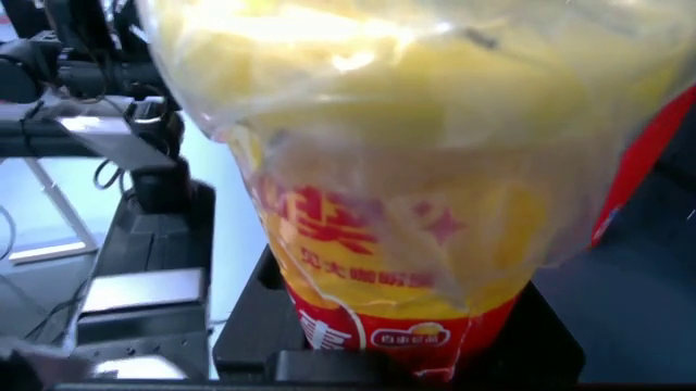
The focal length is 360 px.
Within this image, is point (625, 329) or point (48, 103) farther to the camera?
point (48, 103)

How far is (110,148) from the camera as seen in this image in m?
0.423

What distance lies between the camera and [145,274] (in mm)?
434

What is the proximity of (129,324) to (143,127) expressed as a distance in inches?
8.93

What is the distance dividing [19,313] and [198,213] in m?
1.106

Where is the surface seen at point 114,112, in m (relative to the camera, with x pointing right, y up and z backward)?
(-0.271, 0.095, -0.410)

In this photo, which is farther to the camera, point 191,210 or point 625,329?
point 191,210

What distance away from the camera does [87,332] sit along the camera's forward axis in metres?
0.385

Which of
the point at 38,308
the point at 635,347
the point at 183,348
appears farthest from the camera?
the point at 38,308

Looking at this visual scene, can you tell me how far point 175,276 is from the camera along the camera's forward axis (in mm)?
436

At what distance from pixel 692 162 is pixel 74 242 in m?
1.658

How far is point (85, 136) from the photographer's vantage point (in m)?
0.403

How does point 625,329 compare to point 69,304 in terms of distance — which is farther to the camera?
point 69,304

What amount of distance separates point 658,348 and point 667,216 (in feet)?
0.354

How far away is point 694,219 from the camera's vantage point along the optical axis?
0.913ft

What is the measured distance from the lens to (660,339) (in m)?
0.262

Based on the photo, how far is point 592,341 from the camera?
0.255 meters

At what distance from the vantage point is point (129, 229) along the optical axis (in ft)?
1.594

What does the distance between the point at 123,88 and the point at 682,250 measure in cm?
56.7

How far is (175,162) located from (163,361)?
24.7 cm

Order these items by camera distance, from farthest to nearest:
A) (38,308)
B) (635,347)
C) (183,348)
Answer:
(38,308)
(183,348)
(635,347)

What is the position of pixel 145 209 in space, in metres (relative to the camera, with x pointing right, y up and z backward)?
(-0.291, -0.022, -0.507)

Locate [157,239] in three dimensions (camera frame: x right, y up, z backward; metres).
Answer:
(-0.259, -0.062, -0.479)
